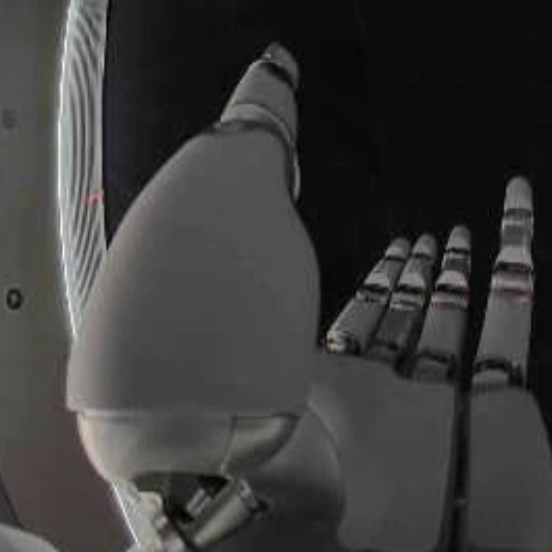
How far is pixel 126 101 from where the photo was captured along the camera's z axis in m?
1.121

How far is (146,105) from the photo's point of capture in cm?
103.3

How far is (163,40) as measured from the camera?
92.7 centimetres

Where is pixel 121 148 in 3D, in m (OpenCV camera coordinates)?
(-0.726, -0.429, 1.170)

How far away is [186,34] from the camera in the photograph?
85.0 centimetres

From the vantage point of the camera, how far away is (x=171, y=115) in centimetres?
95.3

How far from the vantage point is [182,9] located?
2.781 ft

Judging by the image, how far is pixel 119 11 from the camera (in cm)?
109.7

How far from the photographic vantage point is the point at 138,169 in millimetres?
1114

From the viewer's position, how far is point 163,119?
98.4 cm
